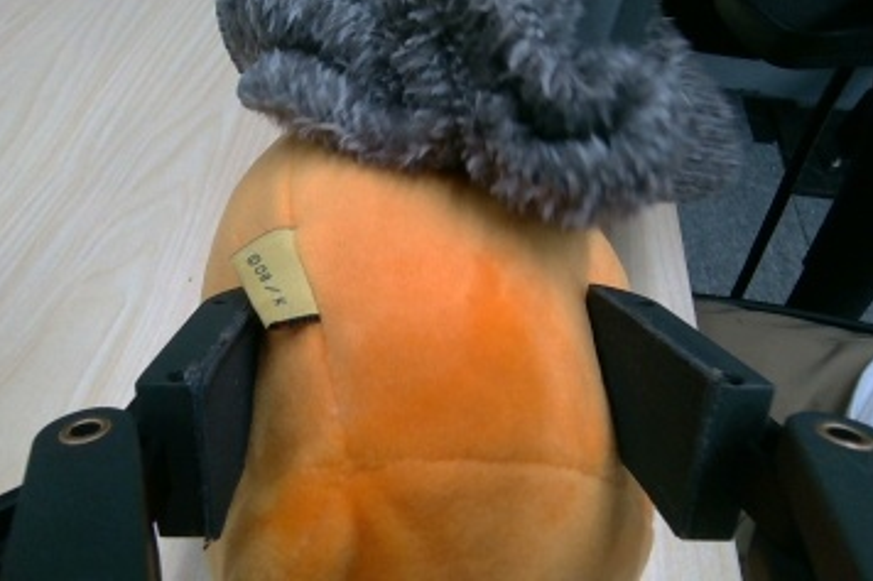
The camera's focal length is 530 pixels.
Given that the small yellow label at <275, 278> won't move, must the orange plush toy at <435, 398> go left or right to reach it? left
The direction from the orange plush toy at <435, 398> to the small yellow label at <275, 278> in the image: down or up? up
